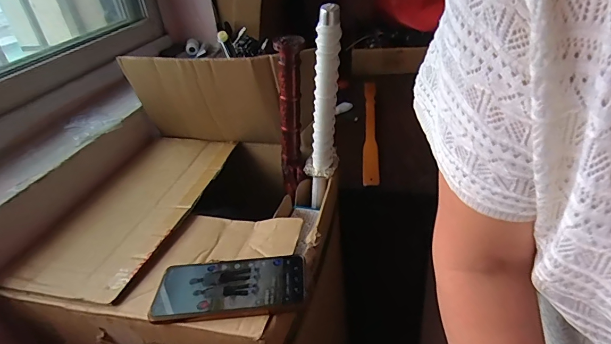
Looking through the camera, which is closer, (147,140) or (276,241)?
(276,241)

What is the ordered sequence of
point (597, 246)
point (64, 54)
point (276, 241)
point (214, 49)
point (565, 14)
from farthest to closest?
1. point (214, 49)
2. point (64, 54)
3. point (276, 241)
4. point (597, 246)
5. point (565, 14)

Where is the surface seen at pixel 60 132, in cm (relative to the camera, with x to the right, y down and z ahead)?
(-41.9, -6.8, 67.2)

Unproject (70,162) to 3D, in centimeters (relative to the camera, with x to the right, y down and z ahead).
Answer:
(-35.8, -1.4, 60.0)

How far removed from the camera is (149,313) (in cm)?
41.1

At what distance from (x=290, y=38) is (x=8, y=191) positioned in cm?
43.3

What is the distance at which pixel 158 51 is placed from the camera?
0.968 metres

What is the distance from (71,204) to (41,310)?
0.628ft

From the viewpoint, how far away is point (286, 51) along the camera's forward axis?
0.531 meters

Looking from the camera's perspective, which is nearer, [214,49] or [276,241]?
[276,241]

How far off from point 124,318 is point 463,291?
352 millimetres

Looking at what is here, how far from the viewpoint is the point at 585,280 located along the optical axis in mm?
213

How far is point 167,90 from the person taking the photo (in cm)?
66.6

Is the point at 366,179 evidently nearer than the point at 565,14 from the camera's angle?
No

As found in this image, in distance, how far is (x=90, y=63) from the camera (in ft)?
2.555

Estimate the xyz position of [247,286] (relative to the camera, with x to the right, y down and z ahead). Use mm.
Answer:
(-64, 126, 430)

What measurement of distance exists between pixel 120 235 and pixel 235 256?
165 millimetres

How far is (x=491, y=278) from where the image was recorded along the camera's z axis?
288 mm

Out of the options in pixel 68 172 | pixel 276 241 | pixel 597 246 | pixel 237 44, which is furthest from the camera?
pixel 237 44

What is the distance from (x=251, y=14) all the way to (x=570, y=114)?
979 mm

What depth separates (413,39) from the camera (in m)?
1.194

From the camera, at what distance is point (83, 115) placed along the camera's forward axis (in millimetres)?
713

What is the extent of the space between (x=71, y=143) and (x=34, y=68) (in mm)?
162
